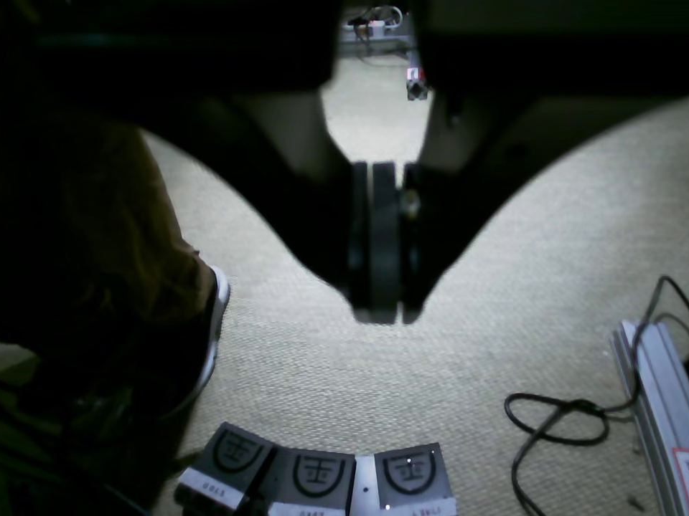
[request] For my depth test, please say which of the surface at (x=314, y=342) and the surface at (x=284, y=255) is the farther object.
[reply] Between the surface at (x=314, y=342) and the surface at (x=284, y=255), the one lying at greater depth is the surface at (x=284, y=255).
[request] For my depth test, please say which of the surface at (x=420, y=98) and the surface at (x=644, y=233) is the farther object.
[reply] Between the surface at (x=420, y=98) and the surface at (x=644, y=233), the one lying at greater depth is the surface at (x=420, y=98).
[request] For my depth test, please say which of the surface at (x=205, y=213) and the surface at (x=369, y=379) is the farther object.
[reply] Between the surface at (x=205, y=213) and the surface at (x=369, y=379), the one lying at greater depth is the surface at (x=205, y=213).
